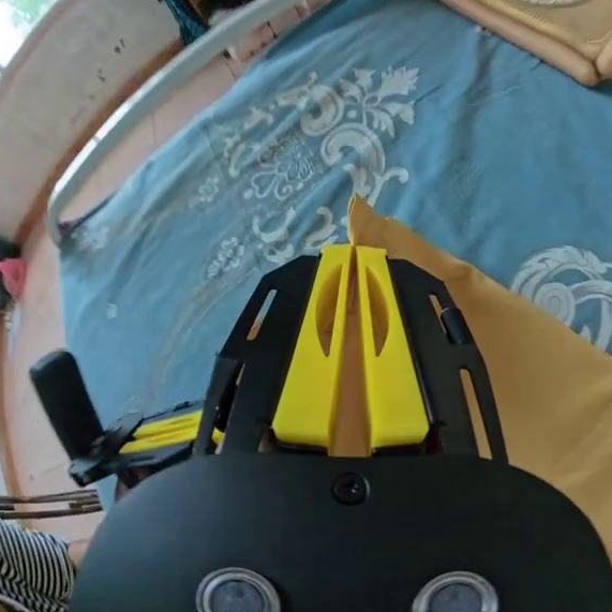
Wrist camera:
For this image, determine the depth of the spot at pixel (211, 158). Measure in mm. 476 millimeters
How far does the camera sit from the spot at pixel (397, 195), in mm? 327 millimeters
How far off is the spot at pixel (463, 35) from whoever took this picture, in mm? 306 millimeters
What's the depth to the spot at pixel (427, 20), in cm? 34 centimeters
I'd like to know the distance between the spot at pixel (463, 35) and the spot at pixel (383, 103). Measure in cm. 20 centimeters
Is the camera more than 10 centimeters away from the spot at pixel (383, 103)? yes
